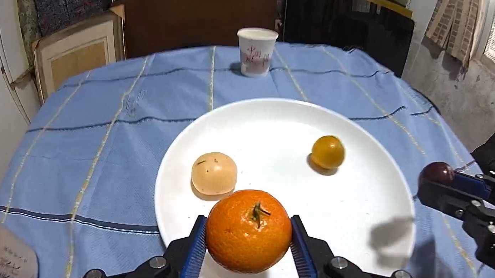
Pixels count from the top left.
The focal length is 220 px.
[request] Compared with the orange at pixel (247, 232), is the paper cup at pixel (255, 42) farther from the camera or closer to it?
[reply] farther
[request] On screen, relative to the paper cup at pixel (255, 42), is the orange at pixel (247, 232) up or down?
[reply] down
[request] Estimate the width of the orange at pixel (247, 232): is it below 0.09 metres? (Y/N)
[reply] Y
